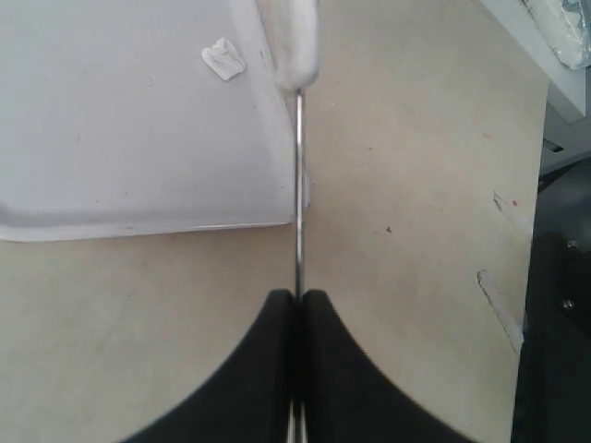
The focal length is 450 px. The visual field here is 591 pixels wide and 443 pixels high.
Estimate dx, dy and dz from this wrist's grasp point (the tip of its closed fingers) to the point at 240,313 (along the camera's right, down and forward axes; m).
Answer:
(-0.031, 0.030, 0.132)

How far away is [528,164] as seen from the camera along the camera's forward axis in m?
0.516

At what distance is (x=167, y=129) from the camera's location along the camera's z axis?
27.5 cm

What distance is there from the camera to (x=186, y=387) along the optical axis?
22.1 cm

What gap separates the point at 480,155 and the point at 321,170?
0.216 m

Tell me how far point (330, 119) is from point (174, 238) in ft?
0.562

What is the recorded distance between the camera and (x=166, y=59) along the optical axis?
0.298 meters

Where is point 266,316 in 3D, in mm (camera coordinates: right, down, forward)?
(-6, 25, 99)

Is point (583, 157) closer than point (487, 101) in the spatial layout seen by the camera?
No

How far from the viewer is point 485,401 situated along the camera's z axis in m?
0.326

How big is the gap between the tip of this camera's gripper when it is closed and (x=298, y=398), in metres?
0.019

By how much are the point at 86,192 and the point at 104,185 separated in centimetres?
1.0

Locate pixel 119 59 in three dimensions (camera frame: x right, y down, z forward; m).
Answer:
(-0.106, -0.086, 0.277)

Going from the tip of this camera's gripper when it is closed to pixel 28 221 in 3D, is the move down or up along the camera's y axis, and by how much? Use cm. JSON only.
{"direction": "up", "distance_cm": 2.3}

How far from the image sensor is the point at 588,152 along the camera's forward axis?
1435 millimetres

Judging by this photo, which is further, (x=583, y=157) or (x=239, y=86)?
(x=583, y=157)

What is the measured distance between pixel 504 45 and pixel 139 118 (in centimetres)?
54.4

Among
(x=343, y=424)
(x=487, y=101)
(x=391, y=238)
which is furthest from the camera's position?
(x=487, y=101)

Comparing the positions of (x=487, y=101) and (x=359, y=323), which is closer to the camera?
(x=359, y=323)

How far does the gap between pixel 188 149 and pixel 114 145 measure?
0.043m

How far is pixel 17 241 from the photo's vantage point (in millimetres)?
204

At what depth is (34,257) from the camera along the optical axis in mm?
209

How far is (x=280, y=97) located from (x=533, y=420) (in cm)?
30.5

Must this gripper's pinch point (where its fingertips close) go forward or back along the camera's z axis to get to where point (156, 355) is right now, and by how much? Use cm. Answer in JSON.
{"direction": "forward", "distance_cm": 10.0}

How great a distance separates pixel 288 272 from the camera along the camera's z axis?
280mm

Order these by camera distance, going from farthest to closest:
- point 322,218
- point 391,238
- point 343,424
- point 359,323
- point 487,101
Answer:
1. point 487,101
2. point 391,238
3. point 322,218
4. point 359,323
5. point 343,424

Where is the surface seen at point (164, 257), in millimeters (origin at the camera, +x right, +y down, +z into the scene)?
(-69, 30, 242)
